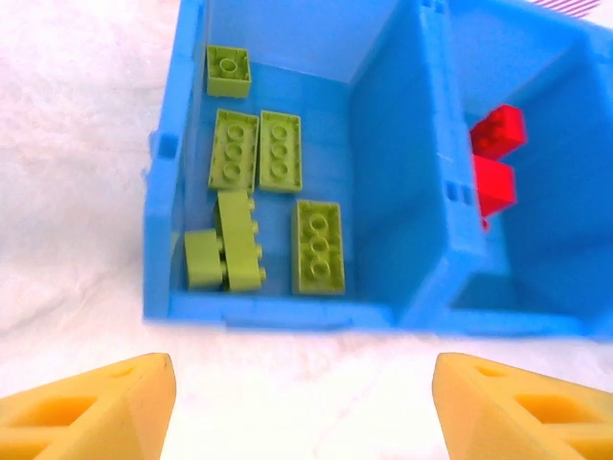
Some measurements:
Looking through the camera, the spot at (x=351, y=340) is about 27.1 cm away.
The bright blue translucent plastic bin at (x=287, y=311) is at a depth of 21.0 cm.
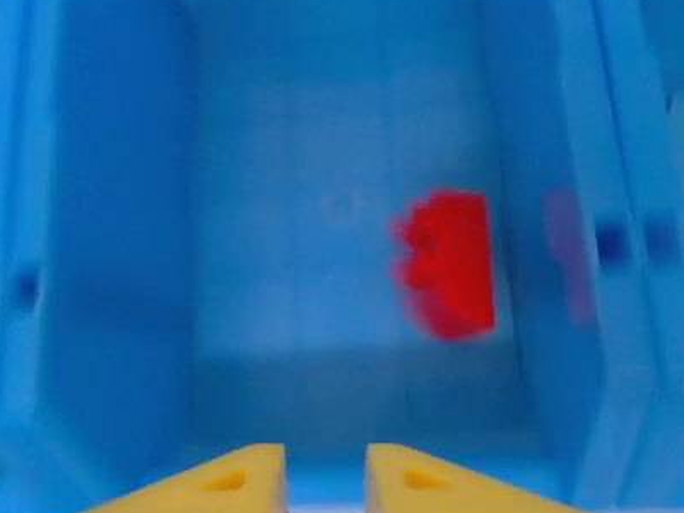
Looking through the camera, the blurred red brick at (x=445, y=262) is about 25.7 cm away.
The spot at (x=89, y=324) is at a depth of 18.7 cm.
